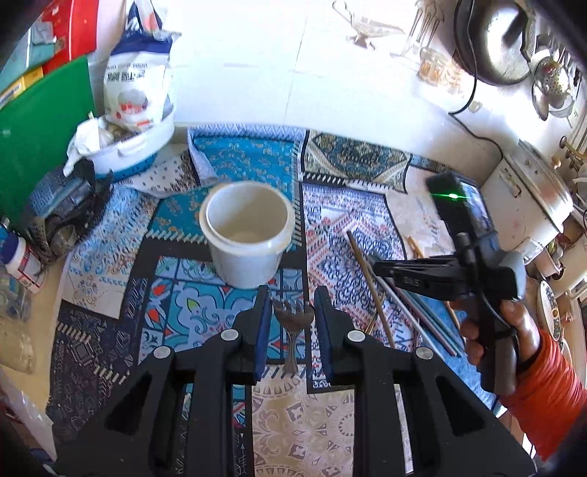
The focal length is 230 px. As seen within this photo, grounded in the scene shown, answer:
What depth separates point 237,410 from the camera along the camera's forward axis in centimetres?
17.5

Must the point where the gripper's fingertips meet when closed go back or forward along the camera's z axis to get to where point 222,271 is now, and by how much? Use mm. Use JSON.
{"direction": "forward", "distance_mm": 106}

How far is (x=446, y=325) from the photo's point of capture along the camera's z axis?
0.274 m

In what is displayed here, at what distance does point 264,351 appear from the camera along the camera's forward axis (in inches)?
3.29

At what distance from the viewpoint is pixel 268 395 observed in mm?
192

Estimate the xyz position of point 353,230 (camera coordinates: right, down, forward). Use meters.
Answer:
(0.095, -0.009, 0.353)

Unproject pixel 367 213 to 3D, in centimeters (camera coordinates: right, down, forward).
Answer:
(12.8, -3.9, 37.9)

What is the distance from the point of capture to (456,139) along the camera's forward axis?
15.26 inches

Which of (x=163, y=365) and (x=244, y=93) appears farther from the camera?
(x=244, y=93)

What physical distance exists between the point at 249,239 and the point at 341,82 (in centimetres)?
31.7

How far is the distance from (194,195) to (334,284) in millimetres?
250

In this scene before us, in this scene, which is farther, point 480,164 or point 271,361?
point 480,164

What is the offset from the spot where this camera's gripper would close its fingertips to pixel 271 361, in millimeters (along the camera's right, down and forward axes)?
(-24, 100, 85)

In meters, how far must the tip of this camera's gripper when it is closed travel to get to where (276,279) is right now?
0.148

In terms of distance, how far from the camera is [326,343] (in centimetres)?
8.1

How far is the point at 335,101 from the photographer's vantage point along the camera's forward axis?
0.361 m

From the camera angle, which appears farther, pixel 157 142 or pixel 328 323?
pixel 157 142

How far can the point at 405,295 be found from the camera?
11.42 inches

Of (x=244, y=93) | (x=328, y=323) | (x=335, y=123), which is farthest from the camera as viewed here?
(x=335, y=123)

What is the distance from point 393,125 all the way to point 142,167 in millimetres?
484

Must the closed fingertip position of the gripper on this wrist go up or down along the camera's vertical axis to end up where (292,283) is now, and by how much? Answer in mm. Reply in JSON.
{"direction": "down", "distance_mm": 24}

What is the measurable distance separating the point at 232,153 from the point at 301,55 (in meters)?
0.228

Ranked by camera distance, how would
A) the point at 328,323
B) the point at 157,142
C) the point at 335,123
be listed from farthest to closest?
the point at 335,123
the point at 157,142
the point at 328,323

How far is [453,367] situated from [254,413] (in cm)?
28.9

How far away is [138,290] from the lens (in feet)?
0.738

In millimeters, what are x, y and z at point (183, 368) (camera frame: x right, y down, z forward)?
(-40, 47, 64)

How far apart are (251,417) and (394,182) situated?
0.503 metres
